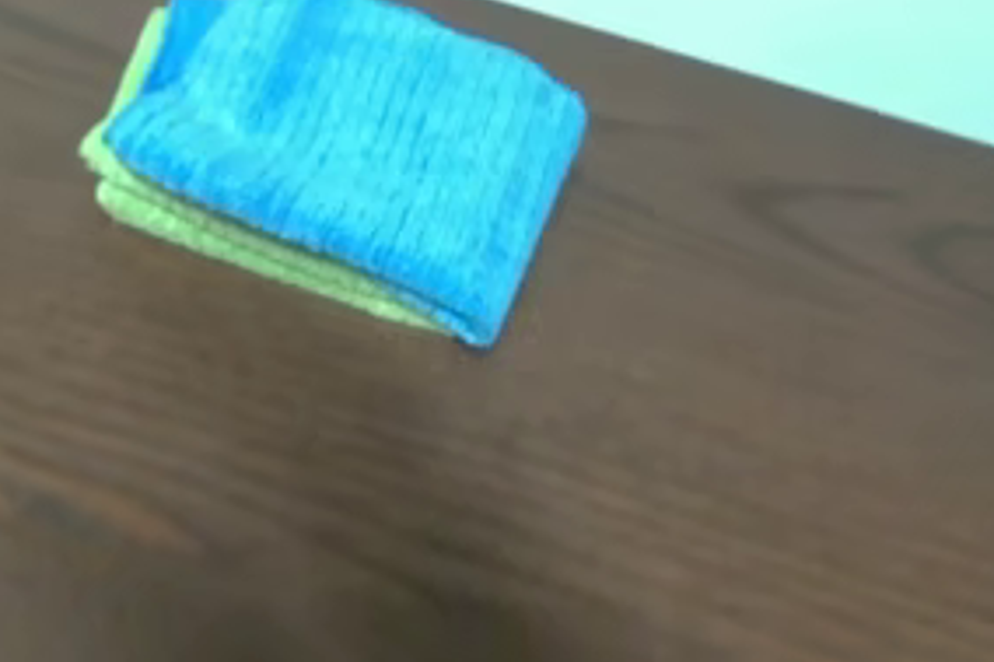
Laying a cloth over one half of the frame, left or right, which half leaves the part of the blue cloth at (341, 124) covered?
Answer:
left
Should someone behind the camera, looking the same way, grab the green cloth at (155, 211) with their right or left hand if they want to reach across their body?
Answer:
right
Suppose a sheet of paper hides the photo's left half. Would most of the green cloth at (155, 211) be hidden?
Answer:
yes
